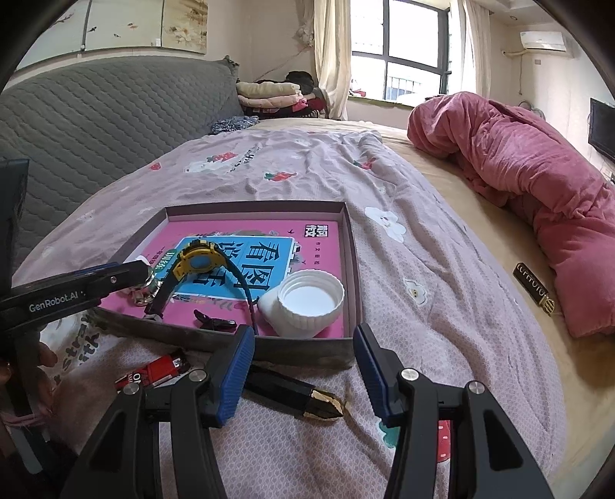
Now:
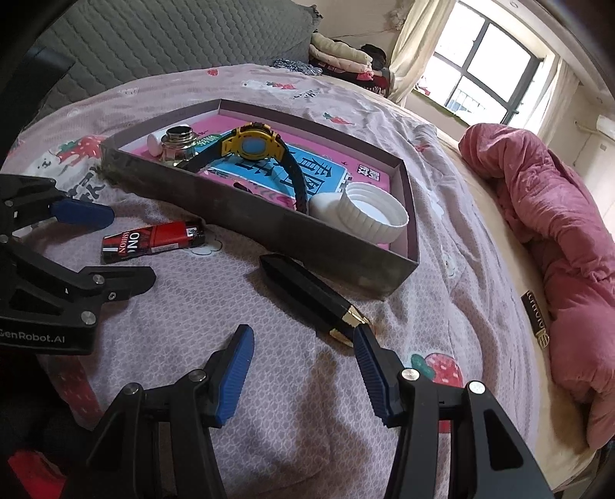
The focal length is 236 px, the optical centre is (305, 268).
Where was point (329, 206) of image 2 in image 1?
[273, 311]
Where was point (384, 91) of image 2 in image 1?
[324, 110]
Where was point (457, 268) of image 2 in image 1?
[429, 290]
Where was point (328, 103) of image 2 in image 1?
[268, 159]
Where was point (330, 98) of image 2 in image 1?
[269, 151]
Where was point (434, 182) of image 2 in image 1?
[389, 198]
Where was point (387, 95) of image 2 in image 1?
[327, 113]
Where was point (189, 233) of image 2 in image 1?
[176, 364]
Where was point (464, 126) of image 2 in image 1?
[408, 110]
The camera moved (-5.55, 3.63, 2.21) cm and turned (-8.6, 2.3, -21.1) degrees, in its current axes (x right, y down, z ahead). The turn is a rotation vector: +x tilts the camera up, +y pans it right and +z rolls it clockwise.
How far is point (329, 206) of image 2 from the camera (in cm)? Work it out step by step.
Match in image 1: (273, 311)
Lens distortion: small
Corrected for the turn = (273, 311) rotated by (8.6, -2.3, 21.1) degrees = (257, 260)
Disparity in x = 257 - 329 = -72 px
Pixels from centre = 257 - 305 = -48 px
Depth = (focal length * move right - pixels from centre * move ahead) / disparity = (236 * (-5.55) - (-48) * 2.21) / (-72) = (-1309.8 - (-106.08)) / (-72) = -1203.72 / (-72) = 16.7 cm
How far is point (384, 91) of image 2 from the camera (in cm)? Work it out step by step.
Match in image 1: (324, 110)
Lens distortion: too large to triangulate
Depth ~ 182.2 cm
